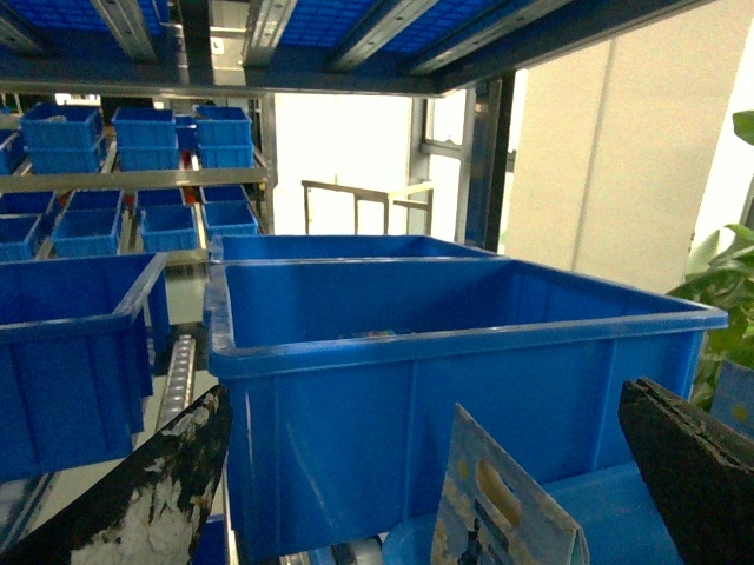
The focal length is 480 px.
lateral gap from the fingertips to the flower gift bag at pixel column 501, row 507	Right 5.3 centimetres
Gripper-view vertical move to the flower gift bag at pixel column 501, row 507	Down
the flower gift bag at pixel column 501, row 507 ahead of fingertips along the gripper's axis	8.5 centimetres
